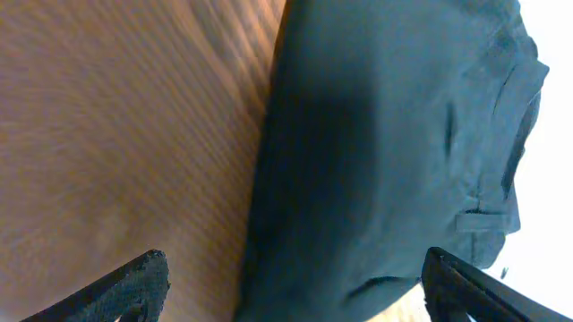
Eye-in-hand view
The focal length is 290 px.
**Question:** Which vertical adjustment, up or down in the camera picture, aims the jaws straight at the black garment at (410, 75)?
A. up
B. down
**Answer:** A.

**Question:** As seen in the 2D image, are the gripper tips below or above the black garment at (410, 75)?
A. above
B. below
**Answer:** B.

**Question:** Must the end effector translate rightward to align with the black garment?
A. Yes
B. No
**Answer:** A.

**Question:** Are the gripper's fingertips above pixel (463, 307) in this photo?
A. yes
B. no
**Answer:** A.

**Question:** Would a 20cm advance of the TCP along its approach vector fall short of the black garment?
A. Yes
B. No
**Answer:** B.

